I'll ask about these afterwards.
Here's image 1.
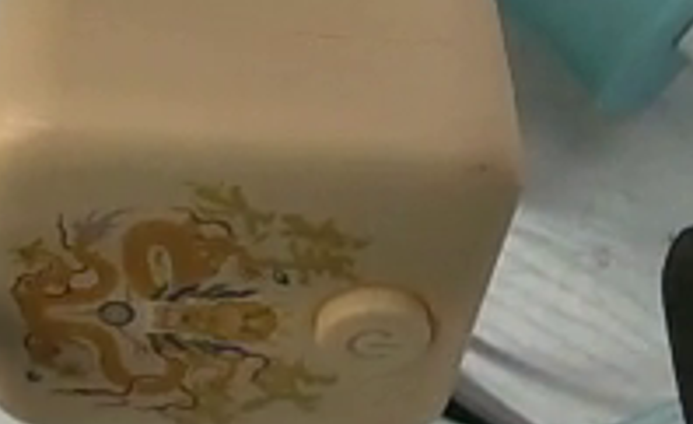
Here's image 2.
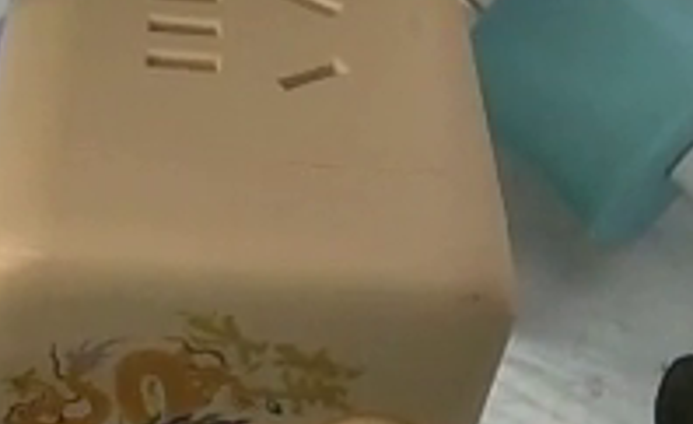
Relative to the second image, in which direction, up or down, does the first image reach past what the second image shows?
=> down
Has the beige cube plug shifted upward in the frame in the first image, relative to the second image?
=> yes
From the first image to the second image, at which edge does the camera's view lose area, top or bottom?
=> bottom
